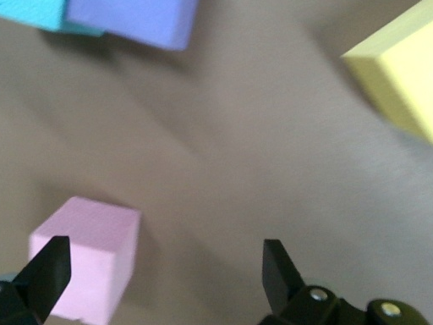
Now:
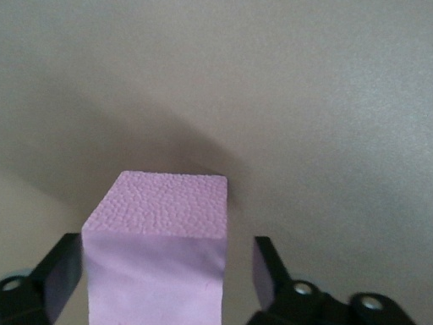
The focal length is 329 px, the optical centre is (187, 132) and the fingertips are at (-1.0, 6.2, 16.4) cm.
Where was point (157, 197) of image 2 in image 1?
[87, 219]
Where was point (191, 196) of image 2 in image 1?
[110, 221]
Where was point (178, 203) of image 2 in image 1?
[98, 225]
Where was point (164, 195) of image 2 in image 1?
[92, 218]
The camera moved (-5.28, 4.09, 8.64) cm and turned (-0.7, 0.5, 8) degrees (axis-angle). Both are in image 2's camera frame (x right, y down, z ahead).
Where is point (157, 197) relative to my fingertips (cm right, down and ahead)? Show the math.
Same point in image 1: (87, 219)
Lens distortion: small
Without the rotation = (87, 219) rotated by (0.7, -0.5, -8) degrees = (97, 228)
Disparity in x = 97 - 157 = -60 px
Pixels from centre = 97 - 187 = -90 px
Depth = (focal length * move right - pixels from centre * move ahead) / disparity = (329 * (-5.28) - (-90) * 8.64) / (-60) = (-1737.12 - (-777.6)) / (-60) = -959.52 / (-60) = 16.0 cm
Right of the camera = (x - centre x) * depth / focal length = (157 - 187) * 16.0 / 329 = -1.5 cm
Down from the camera = (y - centre y) * depth / focal length = (197 - 132) * 16.0 / 329 = 3.2 cm
Offset = (right, down, depth) - fingertips = (-1.5, 3.2, 16.0) - (-1.0, 6.2, 16.4) = (-0.5, -3.0, -0.4) cm
Between the fingers? no
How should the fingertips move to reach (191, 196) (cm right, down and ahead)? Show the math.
Same point in image 1: (110, 221)
Lens distortion: small
Without the rotation = (110, 221) rotated by (0.7, -0.5, -8) degrees = (120, 227)
Disparity in x = 120 - 191 = -71 px
Pixels from centre = 120 - 187 = -67 px
Depth = (focal length * move right - pixels from centre * move ahead) / disparity = (329 * (-5.28) - (-67) * 8.64) / (-71) = (-1737.12 - (-578.88)) / (-71) = -1158.24 / (-71) = 16.3 cm
Right of the camera = (x - centre x) * depth / focal length = (191 - 187) * 16.3 / 329 = 0.2 cm
Down from the camera = (y - centre y) * depth / focal length = (196 - 132) * 16.3 / 329 = 3.2 cm
Offset = (right, down, depth) - fingertips = (0.2, 3.2, 16.3) - (-1.0, 6.2, 16.4) = (1.2, -3.0, -0.1) cm
Between the fingers? no
